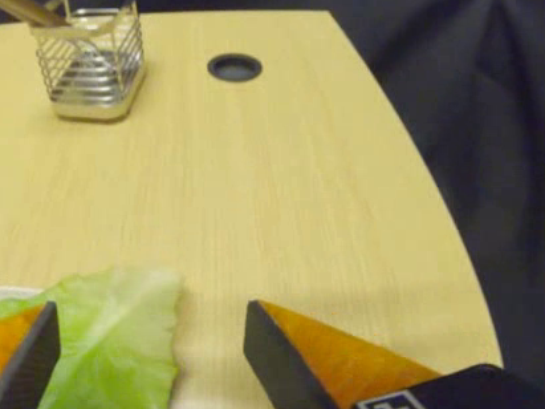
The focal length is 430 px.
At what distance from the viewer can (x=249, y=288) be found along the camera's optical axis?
0.829 feet

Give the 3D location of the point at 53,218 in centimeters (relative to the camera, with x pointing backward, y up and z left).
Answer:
(-26.8, -1.6, 14.8)

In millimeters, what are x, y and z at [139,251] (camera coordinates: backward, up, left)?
(-262, -36, 82)

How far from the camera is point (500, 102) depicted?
0.680 m

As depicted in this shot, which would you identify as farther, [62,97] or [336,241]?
[62,97]

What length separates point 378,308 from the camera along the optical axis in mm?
250

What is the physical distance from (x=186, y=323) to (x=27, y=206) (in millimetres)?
152

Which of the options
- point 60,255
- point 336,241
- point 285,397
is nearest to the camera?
point 285,397

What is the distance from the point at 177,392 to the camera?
0.202 m

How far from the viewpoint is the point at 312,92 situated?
0.395 metres

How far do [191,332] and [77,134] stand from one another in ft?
0.724

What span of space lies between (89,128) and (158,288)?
19.4 centimetres

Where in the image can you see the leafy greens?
(108, 372)

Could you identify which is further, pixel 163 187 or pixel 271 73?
pixel 271 73

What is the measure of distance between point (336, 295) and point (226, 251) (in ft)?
0.252

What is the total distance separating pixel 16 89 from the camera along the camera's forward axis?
0.369 meters

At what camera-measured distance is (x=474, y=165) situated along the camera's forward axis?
0.771 m

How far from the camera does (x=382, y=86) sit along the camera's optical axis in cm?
78.3
